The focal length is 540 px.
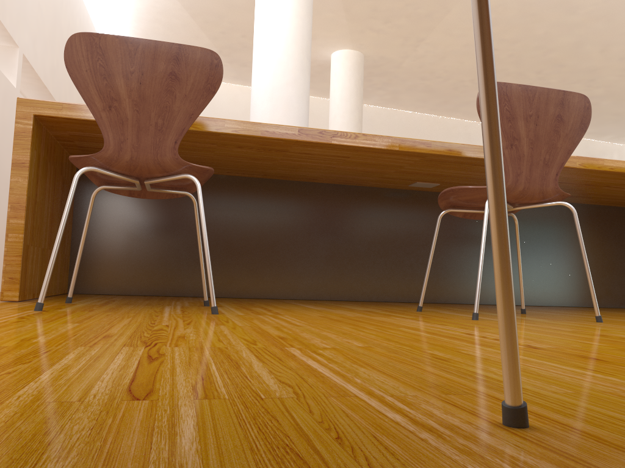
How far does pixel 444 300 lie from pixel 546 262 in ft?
2.04

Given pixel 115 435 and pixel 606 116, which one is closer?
pixel 115 435

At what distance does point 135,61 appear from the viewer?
4.46ft

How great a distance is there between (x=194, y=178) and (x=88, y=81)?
35cm

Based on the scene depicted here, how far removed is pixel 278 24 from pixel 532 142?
2.65m

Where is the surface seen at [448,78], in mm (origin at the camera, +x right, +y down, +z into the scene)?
(1904, -2168, 7554)

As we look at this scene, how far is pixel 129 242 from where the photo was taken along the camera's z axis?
235 cm

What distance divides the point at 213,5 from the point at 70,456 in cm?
625

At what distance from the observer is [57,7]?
167 inches

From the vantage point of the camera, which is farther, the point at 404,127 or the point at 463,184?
the point at 404,127

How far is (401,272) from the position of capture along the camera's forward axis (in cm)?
265

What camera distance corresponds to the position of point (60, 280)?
2.13 m

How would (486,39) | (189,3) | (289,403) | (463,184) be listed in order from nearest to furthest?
(486,39) → (289,403) → (463,184) → (189,3)

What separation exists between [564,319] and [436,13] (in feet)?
16.5

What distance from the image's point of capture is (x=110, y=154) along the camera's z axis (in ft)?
4.50

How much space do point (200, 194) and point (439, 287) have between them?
1.62 m

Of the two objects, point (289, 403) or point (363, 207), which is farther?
point (363, 207)

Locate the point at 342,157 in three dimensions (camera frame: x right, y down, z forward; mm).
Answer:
(114, -288, 2038)

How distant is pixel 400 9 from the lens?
585cm

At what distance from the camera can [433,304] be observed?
2.48 m

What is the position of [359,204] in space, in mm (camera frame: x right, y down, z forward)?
(226, -143, 2619)

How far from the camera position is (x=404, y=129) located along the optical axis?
881cm

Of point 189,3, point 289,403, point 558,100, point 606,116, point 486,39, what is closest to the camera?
point 486,39
